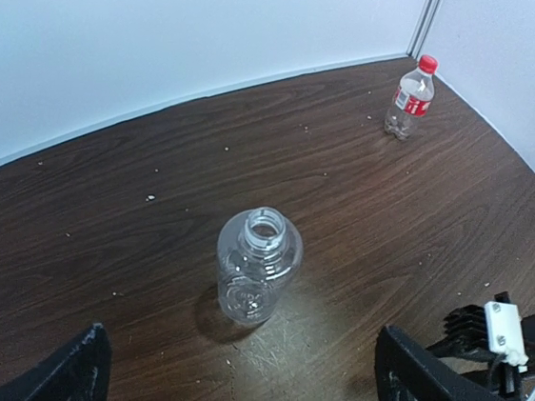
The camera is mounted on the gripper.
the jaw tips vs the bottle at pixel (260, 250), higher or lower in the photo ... lower
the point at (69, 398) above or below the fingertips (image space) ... below
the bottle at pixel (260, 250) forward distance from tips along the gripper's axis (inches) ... 4.6
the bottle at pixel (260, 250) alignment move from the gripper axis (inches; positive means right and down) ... 0.5, 1.8
